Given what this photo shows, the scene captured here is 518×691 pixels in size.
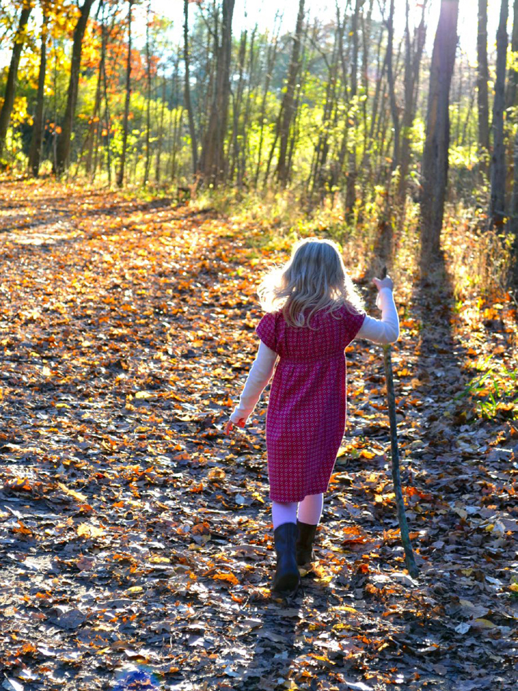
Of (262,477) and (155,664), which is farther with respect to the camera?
(262,477)

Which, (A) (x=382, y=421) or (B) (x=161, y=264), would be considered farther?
(B) (x=161, y=264)

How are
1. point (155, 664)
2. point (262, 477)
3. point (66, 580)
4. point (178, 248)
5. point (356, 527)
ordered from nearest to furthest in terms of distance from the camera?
1. point (155, 664)
2. point (66, 580)
3. point (356, 527)
4. point (262, 477)
5. point (178, 248)

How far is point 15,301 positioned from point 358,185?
8605mm

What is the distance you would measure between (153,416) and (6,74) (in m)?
21.2

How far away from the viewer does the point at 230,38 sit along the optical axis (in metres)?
20.1

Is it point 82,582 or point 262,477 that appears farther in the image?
point 262,477

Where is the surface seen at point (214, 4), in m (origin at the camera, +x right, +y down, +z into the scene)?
(-1.28, -9.89, 21.23)

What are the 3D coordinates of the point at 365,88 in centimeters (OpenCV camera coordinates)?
(242, -583, 1664)

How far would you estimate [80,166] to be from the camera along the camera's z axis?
3009cm

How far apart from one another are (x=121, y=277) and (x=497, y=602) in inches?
330

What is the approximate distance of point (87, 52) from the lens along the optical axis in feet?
80.4

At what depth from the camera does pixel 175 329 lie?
877cm

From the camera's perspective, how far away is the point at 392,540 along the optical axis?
4238mm

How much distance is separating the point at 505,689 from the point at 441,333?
5806mm

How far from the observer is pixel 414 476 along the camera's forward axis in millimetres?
5094

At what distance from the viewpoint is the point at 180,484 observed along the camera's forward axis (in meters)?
4.93

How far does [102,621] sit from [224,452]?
2.51 meters

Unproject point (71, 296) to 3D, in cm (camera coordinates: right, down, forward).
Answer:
(-241, -63, 940)

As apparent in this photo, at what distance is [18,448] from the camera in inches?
195

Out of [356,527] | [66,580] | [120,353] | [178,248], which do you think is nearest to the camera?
[66,580]

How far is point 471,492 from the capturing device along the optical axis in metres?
4.78

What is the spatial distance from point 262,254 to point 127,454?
8333 mm
